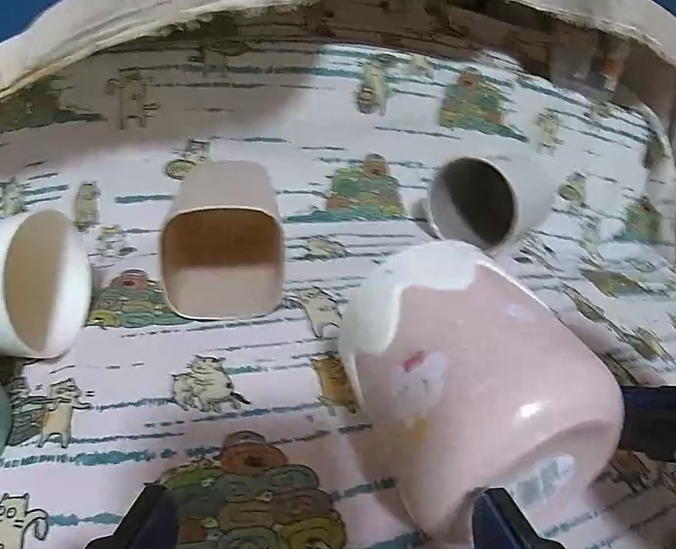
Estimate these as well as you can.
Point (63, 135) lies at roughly 309 millimetres from the camera.
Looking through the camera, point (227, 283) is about 286 millimetres away.
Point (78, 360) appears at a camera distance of 213 millimetres.
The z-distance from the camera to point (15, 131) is 291 millimetres.
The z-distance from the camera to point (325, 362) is 234 millimetres.
